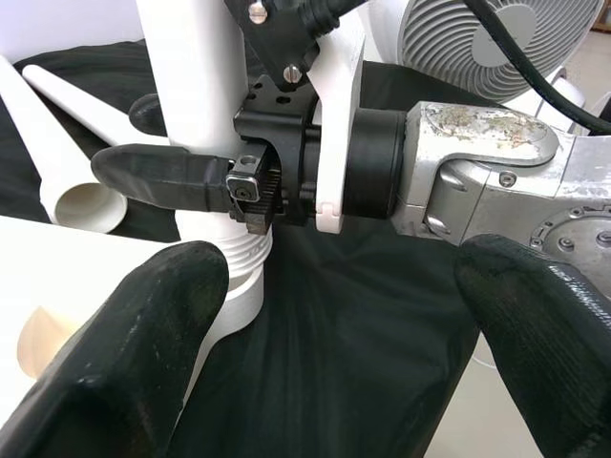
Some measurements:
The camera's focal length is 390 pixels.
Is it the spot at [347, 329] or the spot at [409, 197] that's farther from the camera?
The spot at [347, 329].
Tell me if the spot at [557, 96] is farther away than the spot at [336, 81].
Yep.
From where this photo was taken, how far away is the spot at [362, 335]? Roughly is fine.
Approx. 25 centimeters.
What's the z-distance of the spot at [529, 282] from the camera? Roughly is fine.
Approx. 7 centimeters.
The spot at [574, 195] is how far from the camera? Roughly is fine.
Approx. 13 centimeters.
